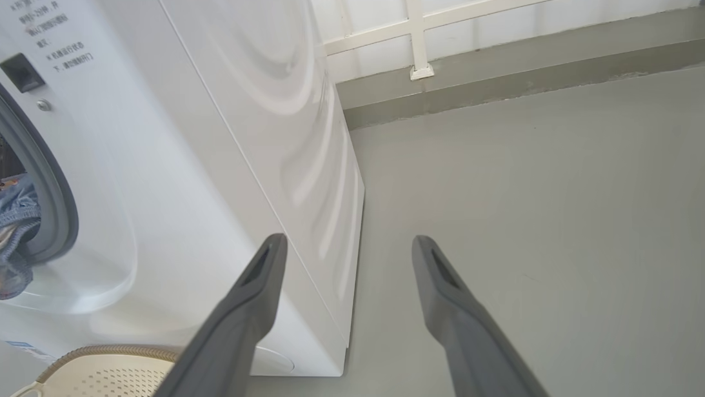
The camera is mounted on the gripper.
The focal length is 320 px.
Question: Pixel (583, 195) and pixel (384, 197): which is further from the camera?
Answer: Pixel (384, 197).

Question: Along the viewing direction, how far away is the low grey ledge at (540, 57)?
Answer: 27.5 in.

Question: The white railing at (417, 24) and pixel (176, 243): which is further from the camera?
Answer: The white railing at (417, 24).

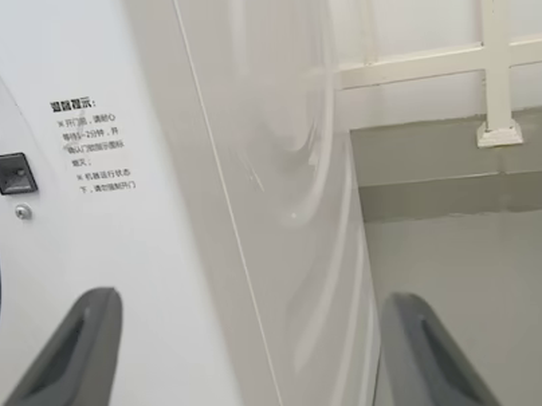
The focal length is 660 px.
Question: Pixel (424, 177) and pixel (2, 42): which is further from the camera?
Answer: Pixel (424, 177).

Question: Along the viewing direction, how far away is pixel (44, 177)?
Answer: 10.5 in.

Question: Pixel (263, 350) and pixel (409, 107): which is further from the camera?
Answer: Pixel (409, 107).

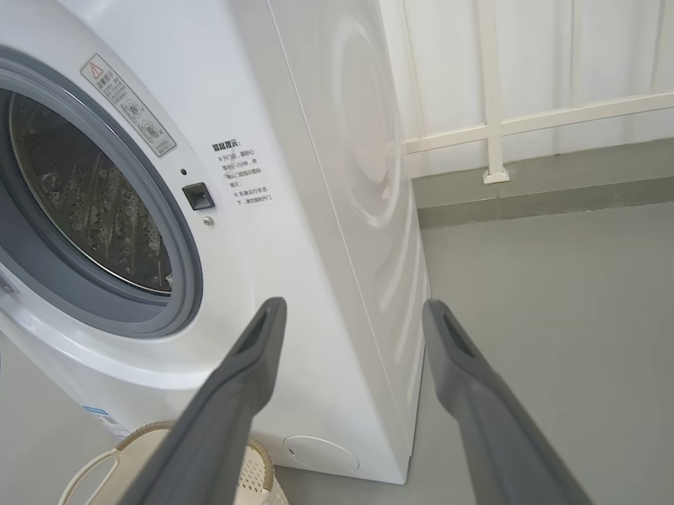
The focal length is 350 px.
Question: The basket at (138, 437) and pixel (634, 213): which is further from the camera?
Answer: Pixel (634, 213).

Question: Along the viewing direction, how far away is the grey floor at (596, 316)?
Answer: 20.0 in.

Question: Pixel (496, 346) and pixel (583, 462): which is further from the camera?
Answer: Pixel (496, 346).

